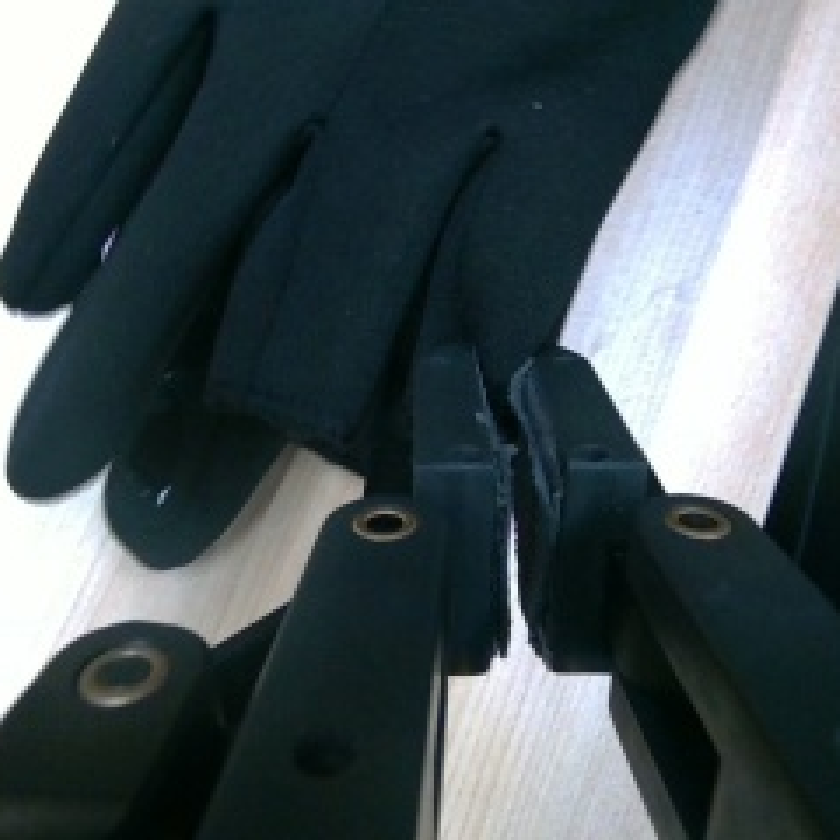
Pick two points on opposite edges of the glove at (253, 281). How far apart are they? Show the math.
Physical span ≈ 12.8 cm
Opposite edges: (1, 281), (575, 281)
Span in the image = 575 - 1 = 574 px
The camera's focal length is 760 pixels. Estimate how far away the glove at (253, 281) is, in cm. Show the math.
Distance = focal length · physical span / span in the image = 760 · 12.8 / 574 = 16.9 cm
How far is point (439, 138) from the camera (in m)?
0.169
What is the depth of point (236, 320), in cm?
15.8
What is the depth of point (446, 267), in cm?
16.5
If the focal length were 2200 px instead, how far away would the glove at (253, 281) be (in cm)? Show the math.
Distance = focal length · physical span / span in the image = 2200 · 12.8 / 574 = 49.1 cm
